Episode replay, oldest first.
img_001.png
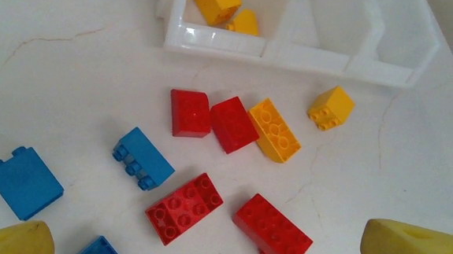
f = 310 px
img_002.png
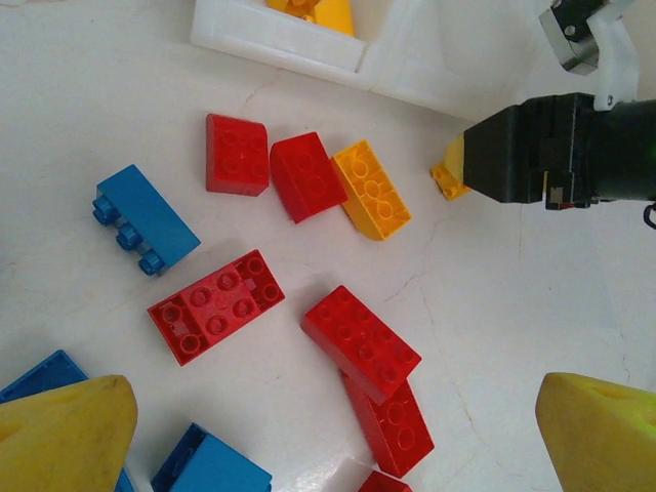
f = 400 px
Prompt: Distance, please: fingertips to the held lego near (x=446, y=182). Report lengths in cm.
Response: 25.6 centimeters

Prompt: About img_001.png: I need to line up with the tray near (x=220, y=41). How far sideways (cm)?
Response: right: 1.6 centimeters

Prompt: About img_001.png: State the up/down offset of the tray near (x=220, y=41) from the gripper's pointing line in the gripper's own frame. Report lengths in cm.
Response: up: 1.2 centimeters

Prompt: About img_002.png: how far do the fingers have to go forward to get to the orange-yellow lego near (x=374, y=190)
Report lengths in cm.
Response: 19.2 centimeters

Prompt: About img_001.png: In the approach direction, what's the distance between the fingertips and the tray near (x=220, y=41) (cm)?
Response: 23.5 centimeters

